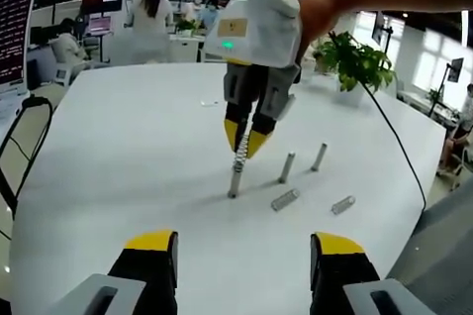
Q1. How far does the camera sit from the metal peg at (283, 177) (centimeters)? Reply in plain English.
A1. Approximately 34.4 centimeters.

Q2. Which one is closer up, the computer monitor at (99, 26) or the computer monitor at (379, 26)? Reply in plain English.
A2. Pretty sure it's the computer monitor at (379, 26).

